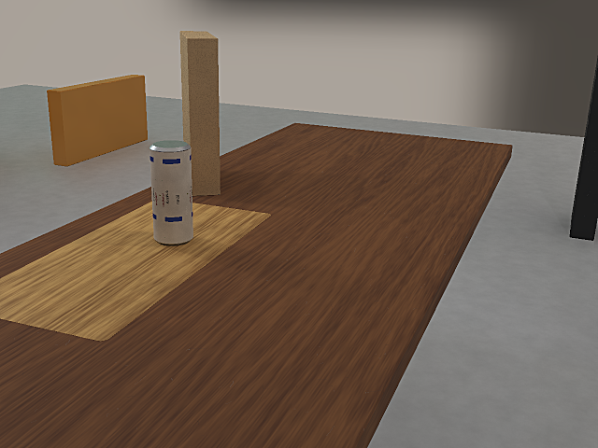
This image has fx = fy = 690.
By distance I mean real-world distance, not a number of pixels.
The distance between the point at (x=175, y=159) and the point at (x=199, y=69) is 24.8 centimeters.
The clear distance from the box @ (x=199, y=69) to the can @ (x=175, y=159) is 17.8 centimeters.
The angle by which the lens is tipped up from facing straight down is 71°.
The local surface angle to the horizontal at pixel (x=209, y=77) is 90°.
